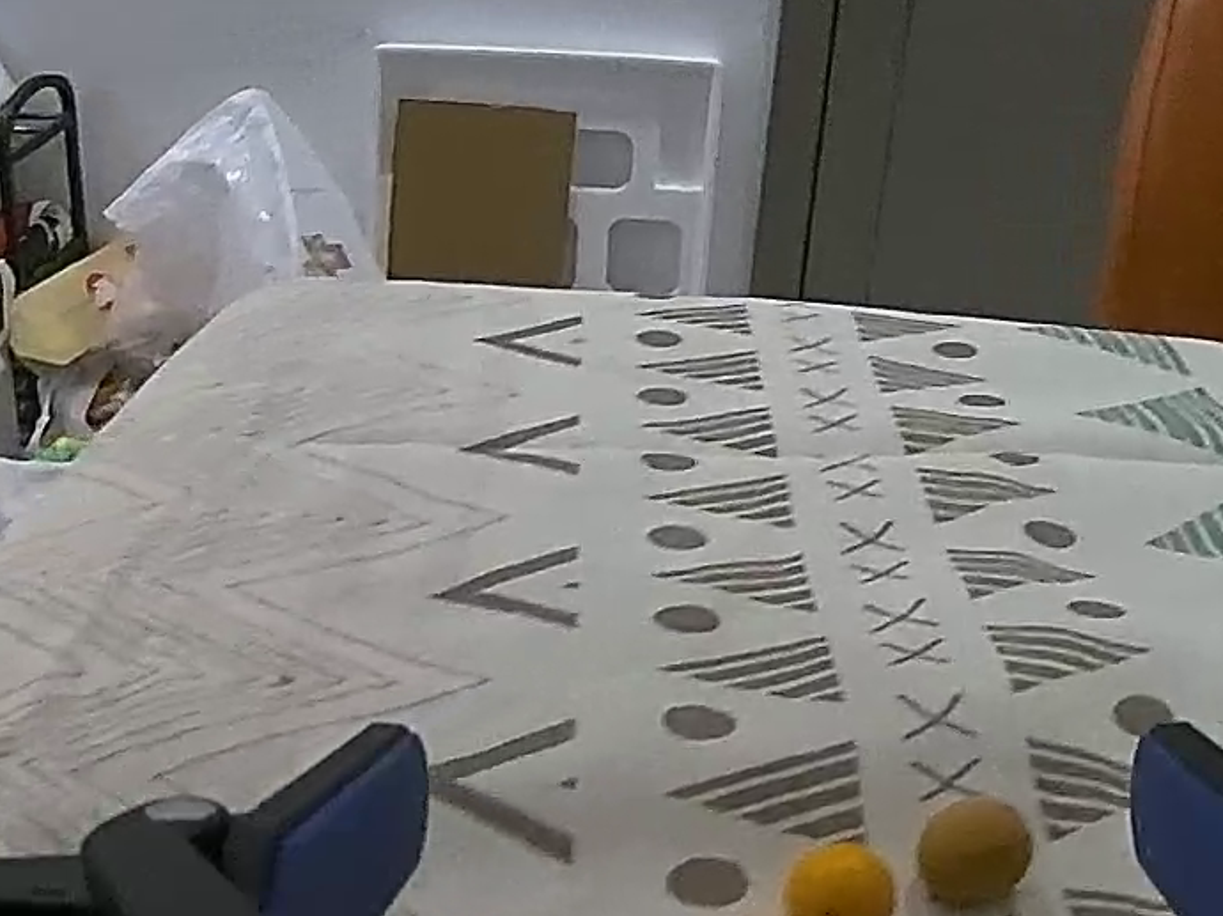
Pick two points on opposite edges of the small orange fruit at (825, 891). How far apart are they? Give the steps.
Actual size ≈ 2.5 cm
Edge pixels: (783, 881), (893, 909)
Size in the image = sqrt((893 - 783)^2 + (909 - 881)^2) = 114 px
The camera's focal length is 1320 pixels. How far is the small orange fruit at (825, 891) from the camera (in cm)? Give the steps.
Depth = focal length * actual size / size in the image = 1320 * 2.5 / 114 = 28.9 cm
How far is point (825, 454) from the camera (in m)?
0.465
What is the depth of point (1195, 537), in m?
0.440
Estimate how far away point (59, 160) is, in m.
1.650
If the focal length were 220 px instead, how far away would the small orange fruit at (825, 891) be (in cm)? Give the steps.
Depth = focal length * actual size / size in the image = 220 * 2.5 / 114 = 4.8 cm
